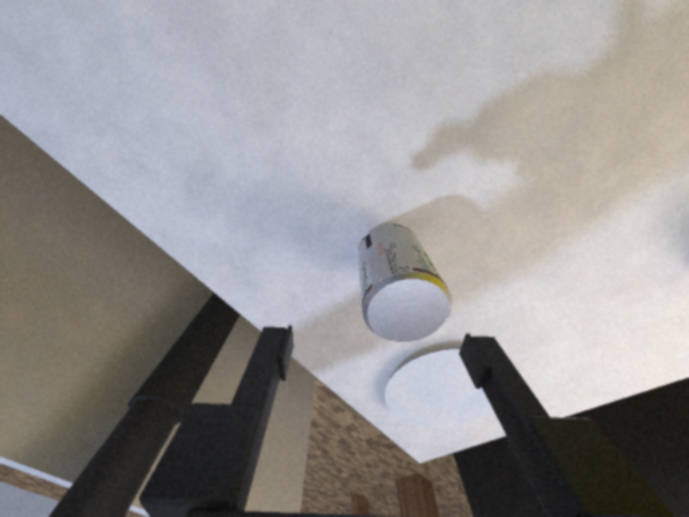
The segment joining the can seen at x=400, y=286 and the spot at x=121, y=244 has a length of 73.9 centimetres.
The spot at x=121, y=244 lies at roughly 62.9 centimetres from the camera.
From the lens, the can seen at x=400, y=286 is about 19.4 centimetres away.
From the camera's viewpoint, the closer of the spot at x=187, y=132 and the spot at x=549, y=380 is the spot at x=187, y=132.
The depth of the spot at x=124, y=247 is 63.1 centimetres.
